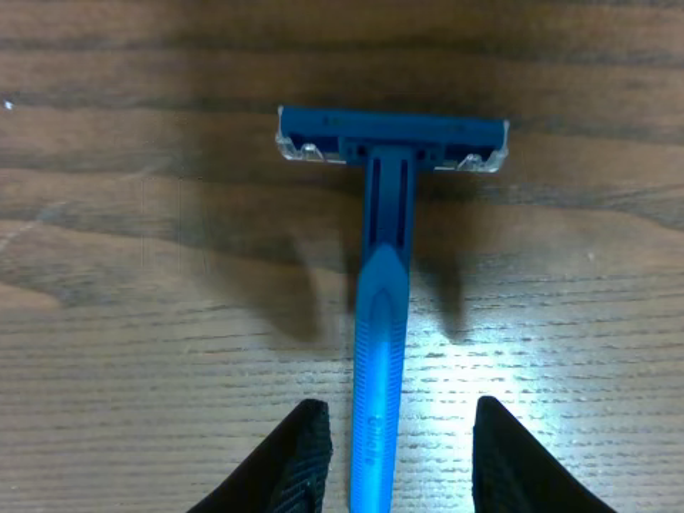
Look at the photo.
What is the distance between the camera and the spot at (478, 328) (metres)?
0.106 metres
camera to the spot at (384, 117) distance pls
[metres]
0.082 metres
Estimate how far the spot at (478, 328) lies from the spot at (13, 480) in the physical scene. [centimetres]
13.4 centimetres
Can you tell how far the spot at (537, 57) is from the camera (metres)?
0.085 metres
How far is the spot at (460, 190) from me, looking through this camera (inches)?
3.7 inches
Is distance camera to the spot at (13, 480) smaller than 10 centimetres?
no
